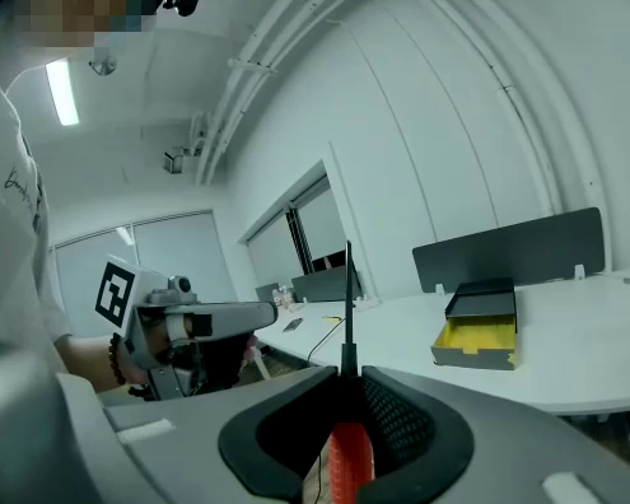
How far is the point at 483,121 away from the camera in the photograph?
0.573 metres

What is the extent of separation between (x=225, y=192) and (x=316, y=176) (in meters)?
2.070

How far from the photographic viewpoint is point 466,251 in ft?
2.115

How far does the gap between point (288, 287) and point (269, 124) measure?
178.6 cm

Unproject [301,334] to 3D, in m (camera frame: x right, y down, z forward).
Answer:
(-0.083, 0.429, 0.961)

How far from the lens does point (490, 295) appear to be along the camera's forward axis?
44.2 cm

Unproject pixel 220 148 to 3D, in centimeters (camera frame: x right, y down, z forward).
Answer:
(-119.6, -129.5, 223.5)

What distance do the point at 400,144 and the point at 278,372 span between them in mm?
2435

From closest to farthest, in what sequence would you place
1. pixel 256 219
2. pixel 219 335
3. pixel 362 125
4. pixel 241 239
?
1. pixel 219 335
2. pixel 362 125
3. pixel 256 219
4. pixel 241 239

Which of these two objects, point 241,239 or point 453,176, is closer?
point 453,176

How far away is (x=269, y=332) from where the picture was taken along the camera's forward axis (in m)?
1.176

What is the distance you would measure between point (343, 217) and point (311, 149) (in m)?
0.619

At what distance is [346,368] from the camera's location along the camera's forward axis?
0.339 ft

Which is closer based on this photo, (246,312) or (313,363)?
(246,312)

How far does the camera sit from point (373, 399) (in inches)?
3.20

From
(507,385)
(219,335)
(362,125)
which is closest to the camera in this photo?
(219,335)

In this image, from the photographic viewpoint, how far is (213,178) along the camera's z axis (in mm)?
2943

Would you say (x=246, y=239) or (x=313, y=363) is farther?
(x=246, y=239)

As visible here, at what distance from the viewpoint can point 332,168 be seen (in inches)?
49.94

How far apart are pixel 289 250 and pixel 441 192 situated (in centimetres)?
162.0

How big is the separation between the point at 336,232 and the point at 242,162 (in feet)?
5.672

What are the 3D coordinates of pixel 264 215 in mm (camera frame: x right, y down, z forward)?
(-573, -408, 2172)

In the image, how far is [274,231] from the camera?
7.544ft
